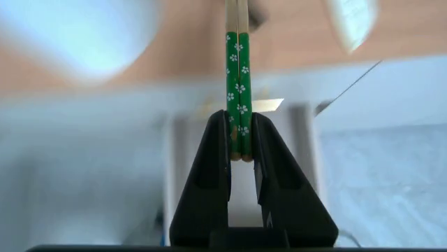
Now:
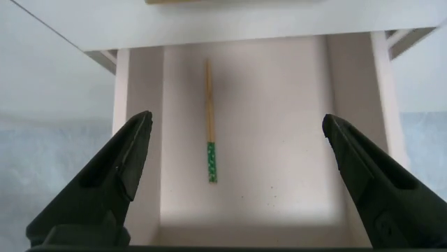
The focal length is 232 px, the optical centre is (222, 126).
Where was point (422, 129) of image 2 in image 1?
[380, 143]
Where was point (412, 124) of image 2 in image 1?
[372, 139]
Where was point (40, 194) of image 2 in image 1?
[90, 201]
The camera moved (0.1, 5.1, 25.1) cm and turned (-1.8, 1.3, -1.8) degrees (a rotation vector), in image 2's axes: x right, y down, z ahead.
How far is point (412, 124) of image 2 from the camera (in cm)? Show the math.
In image 1: (372, 139)
Lens distortion: small
Without the rotation = (372, 139) rotated by (1.8, -1.3, 1.8) degrees = (364, 136)
Shift in x = 364 - 412 = -48 px
Pixels from centre = 364 - 222 = 142 px
Depth = (focal length · move right - pixels from centre · move ahead) / shift = (232 · 0.1 - 142 · 25.1) / (-48) = (23.2 - 3564.2) / (-48) = -3541 / (-48) = 73.8 cm
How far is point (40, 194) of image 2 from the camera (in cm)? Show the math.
In image 1: (90, 201)
Lens distortion: small
Without the rotation = (90, 201) rotated by (1.8, -1.3, 1.8) degrees = (82, 190)
Shift in x = 82 - 40 = 42 px
Pixels from centre = 82 - 222 = -140 px
Depth = (focal length · move right - pixels from centre · move ahead) / shift = (232 · 0.1 - (-140) · 25.1) / 42 = (23.2 - (-3514)) / 42 = 3537.2 / 42 = 84.2 cm
